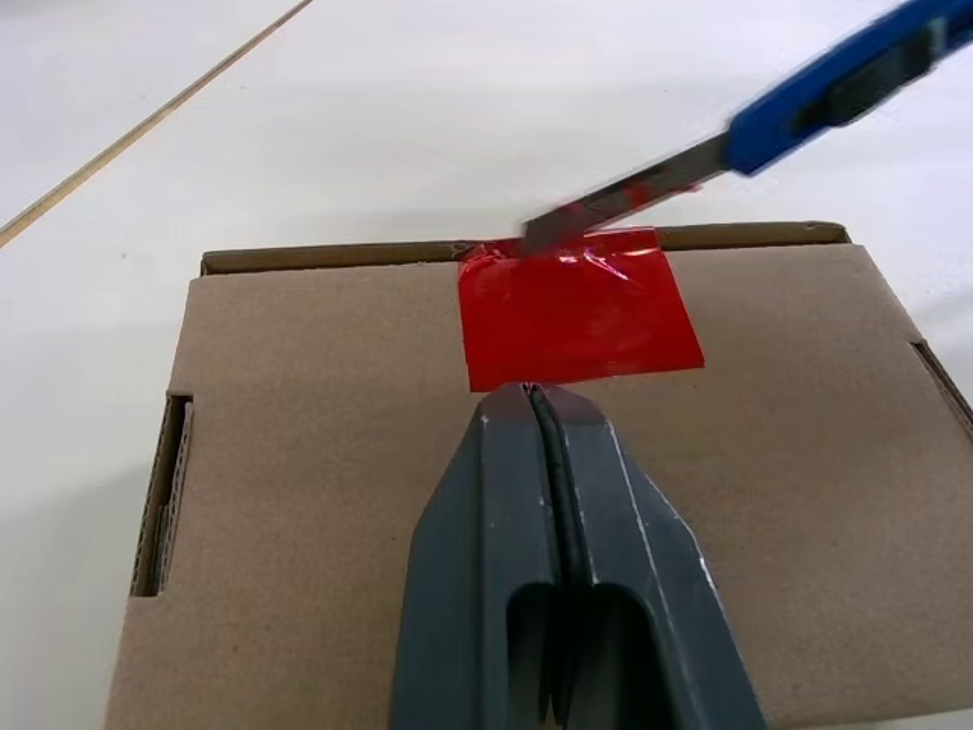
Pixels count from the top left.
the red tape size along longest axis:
45 mm
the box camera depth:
106 mm
